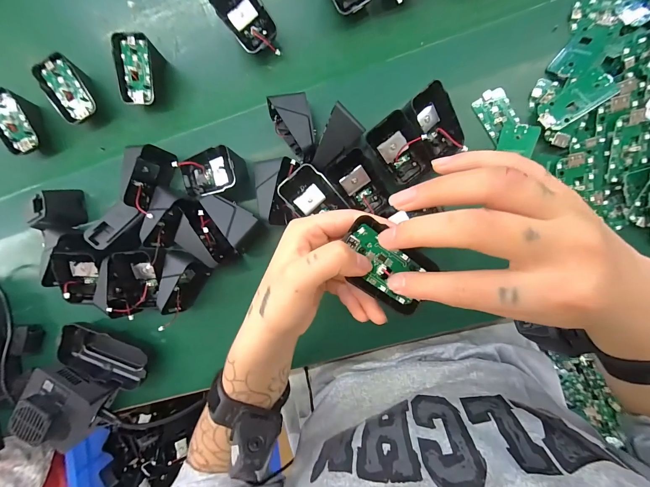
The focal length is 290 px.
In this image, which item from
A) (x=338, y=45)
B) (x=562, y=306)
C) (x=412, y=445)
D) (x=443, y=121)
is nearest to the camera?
(x=562, y=306)

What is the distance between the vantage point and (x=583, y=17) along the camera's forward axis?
0.28 m

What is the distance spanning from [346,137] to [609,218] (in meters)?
0.28

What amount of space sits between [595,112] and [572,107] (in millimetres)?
21

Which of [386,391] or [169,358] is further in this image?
[169,358]

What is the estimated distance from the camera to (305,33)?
0.33 meters

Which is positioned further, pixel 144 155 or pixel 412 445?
pixel 144 155

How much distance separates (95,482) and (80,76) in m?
0.78

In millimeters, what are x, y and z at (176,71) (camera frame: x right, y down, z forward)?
(-178, -206, 346)

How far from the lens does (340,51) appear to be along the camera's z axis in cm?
33.1

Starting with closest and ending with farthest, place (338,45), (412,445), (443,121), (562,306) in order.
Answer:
(562,306) → (412,445) → (443,121) → (338,45)

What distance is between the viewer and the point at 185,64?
0.34 metres

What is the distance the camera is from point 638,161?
27.3cm

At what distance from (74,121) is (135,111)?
6.8cm

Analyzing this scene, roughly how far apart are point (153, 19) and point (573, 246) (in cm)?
47.5

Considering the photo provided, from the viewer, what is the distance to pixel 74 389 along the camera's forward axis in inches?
12.71

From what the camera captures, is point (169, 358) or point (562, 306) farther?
point (169, 358)

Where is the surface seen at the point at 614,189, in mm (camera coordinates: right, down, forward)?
(283, -52, 283)

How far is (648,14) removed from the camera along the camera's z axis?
10.45 inches

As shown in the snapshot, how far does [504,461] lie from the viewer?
18.8 centimetres

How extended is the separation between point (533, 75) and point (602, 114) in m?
0.07

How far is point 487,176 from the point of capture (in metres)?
0.13

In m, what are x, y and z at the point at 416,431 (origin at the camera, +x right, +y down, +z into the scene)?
(0.071, 0.145, 0.224)
